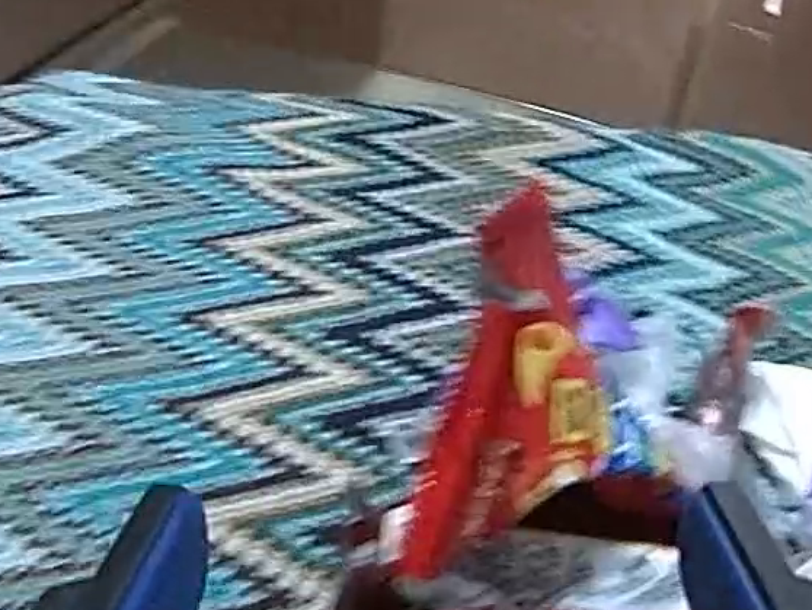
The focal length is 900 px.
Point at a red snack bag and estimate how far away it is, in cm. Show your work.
Pixel: (527, 427)
Opposite edges: (460, 376), (607, 413)
Size in pixels = √((607 − 460)² + (413 − 376)²) = 152 px
Real size ≈ 3.2 cm
Depth = focal length × real size / size in pixels = 900 × 3.2 / 152 = 18.9 cm
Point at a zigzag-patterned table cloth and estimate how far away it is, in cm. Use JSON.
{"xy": [114, 288], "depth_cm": 30.4}
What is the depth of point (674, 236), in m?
0.384
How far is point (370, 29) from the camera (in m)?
1.226
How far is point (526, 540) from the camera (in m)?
0.184
